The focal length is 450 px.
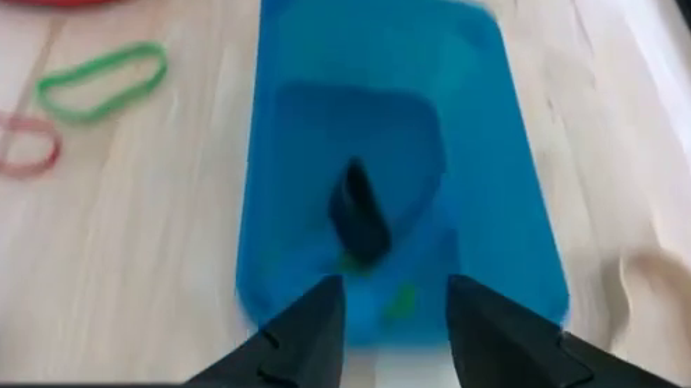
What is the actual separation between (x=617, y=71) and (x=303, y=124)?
264mm

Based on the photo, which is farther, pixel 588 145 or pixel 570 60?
pixel 570 60

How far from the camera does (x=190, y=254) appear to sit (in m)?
0.22

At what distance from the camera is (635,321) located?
0.25 meters

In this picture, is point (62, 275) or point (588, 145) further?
point (588, 145)

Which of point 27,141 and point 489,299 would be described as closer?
point 489,299

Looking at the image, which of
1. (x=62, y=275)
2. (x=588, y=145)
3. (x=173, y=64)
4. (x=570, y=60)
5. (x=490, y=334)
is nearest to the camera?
(x=490, y=334)

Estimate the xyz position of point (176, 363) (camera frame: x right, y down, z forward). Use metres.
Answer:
(-0.074, 0.075, 0.195)

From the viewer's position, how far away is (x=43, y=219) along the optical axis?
215 millimetres

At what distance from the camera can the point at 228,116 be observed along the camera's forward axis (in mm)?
265

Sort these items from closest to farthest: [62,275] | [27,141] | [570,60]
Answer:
1. [62,275]
2. [27,141]
3. [570,60]

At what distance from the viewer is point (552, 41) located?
36.3cm

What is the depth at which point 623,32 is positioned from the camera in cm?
39.0

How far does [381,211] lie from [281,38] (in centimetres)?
11.9

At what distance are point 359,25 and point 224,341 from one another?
0.595 ft

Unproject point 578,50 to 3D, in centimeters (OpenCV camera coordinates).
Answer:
(18.7, -11.5, 36.4)

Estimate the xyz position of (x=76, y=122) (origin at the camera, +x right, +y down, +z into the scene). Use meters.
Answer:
(-0.144, -0.038, 0.244)

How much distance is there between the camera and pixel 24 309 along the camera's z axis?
0.637 feet

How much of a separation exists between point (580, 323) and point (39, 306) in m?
0.27

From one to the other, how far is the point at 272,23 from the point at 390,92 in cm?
8.6

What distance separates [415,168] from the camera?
0.896 feet

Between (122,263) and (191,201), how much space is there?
4.5cm

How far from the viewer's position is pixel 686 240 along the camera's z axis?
0.945 feet
